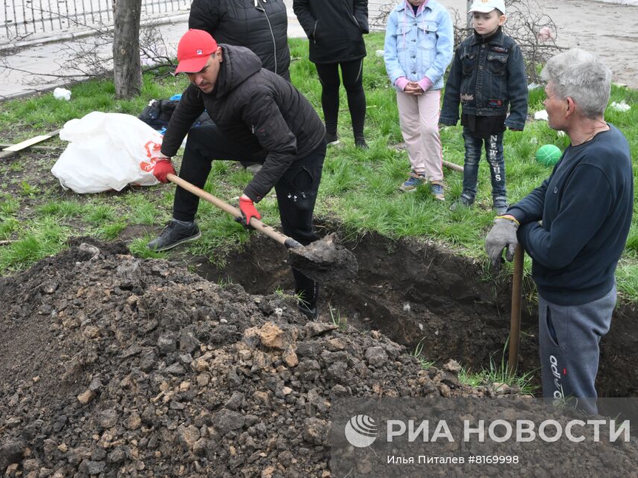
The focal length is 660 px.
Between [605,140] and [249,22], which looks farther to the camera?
[249,22]

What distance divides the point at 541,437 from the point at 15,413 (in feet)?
7.52

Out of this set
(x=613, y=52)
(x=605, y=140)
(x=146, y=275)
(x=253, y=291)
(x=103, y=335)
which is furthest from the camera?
(x=613, y=52)

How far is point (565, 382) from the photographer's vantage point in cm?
314

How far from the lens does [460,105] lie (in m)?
5.59

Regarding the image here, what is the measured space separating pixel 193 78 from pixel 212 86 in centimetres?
12

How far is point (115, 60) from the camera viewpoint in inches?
326

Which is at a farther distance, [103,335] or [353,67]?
[353,67]

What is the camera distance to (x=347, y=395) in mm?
2861

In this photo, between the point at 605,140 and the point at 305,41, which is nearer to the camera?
the point at 605,140

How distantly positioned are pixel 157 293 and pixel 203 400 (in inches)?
37.7

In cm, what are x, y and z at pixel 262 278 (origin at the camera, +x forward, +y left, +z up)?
(510, 43, -30)

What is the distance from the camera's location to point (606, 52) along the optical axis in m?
10.9

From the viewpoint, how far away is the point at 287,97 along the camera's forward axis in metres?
3.99

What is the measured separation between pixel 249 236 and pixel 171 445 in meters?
2.64

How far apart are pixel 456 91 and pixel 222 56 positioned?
2.00 metres

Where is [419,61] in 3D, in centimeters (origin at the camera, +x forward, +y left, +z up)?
(522, -80, 142)

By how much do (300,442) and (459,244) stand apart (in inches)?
103

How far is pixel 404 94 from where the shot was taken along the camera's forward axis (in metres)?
5.38

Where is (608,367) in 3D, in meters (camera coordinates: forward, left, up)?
(4.10, -1.80, -0.80)

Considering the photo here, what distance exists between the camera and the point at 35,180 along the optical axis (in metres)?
6.24

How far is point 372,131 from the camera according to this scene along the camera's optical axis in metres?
7.12

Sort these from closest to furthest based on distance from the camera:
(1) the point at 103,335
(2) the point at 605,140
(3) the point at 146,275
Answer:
1. (2) the point at 605,140
2. (1) the point at 103,335
3. (3) the point at 146,275
